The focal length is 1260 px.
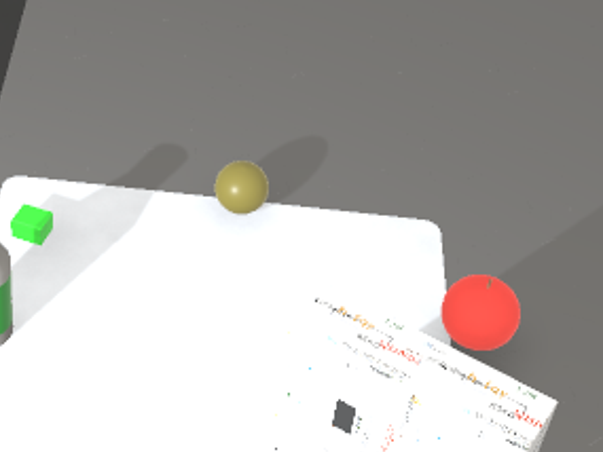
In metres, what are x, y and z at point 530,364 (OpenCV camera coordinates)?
(0.208, 0.127, 1.180)

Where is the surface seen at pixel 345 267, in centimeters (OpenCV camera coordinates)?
(4.3, 4.0, 124.4)

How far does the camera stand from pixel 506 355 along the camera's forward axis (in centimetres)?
118.4

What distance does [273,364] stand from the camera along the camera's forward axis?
113.8 centimetres

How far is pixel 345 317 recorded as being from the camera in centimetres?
98.0

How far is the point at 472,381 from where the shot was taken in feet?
3.11

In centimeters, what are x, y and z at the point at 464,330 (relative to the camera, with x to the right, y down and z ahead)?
(14.5, 9.4, 114.8)

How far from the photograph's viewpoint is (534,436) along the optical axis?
36.11 inches

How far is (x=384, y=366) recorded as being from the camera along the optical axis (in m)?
0.95

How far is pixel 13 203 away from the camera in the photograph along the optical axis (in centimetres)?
125.1

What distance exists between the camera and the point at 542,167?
1400 mm

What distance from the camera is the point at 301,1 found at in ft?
5.24
